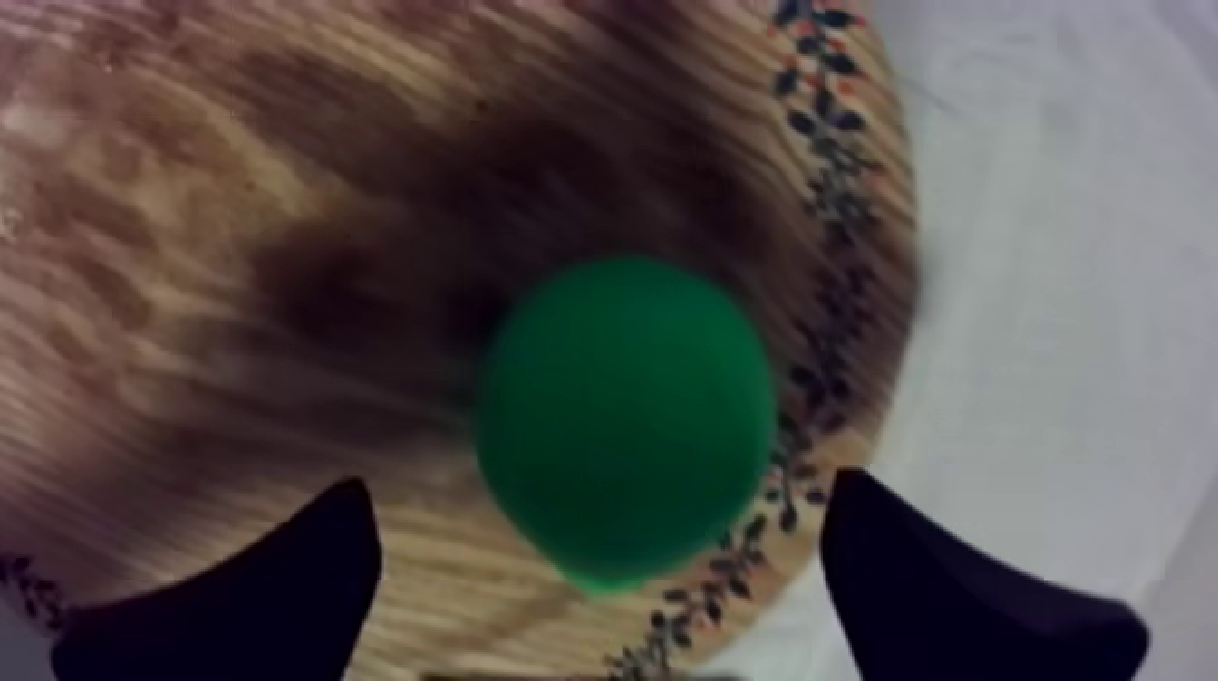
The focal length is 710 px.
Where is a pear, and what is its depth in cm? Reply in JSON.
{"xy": [620, 421], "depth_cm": 12.2}
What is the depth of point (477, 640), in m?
0.19
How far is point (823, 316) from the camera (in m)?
0.17
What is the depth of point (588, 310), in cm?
12.4
